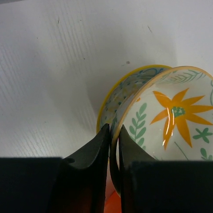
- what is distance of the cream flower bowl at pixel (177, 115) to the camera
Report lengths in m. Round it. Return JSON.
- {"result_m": 0.18}
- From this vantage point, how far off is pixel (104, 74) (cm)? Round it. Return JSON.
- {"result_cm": 20}
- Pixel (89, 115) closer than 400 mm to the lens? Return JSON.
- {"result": true}
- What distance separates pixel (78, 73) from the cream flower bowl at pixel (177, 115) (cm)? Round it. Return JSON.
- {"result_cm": 12}
